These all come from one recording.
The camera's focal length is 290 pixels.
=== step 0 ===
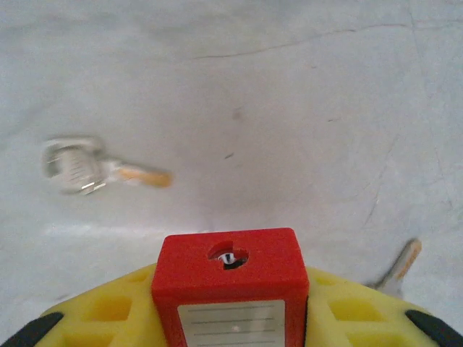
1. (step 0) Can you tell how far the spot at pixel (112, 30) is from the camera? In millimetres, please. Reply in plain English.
Depth: 103 millimeters.
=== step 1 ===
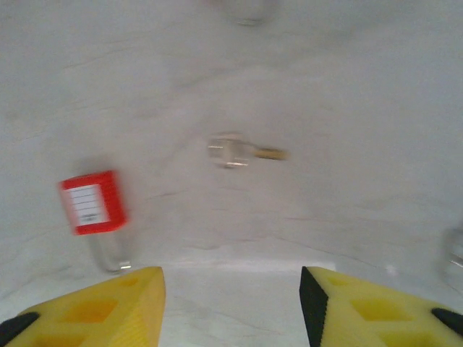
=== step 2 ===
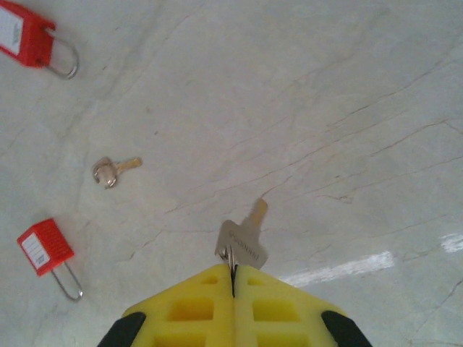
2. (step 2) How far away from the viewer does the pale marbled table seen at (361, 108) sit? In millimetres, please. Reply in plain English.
I'd say 160 millimeters.
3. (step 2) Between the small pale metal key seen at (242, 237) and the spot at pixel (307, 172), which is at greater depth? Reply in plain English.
The small pale metal key seen at (242, 237), by depth.
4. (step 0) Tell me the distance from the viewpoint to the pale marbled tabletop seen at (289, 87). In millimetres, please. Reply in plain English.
113 millimeters from the camera.
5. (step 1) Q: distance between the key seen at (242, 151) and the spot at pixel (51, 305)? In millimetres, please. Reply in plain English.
It's about 149 millimeters.
